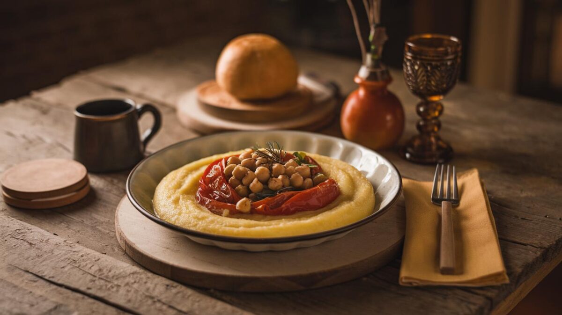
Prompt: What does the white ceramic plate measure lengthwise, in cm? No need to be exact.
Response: 28 cm

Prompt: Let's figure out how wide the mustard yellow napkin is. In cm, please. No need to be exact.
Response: 11 cm

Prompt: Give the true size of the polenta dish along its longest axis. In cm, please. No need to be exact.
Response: 20 cm

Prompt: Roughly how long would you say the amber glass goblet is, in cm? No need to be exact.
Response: 14 cm

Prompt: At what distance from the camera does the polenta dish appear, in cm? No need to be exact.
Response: 84 cm

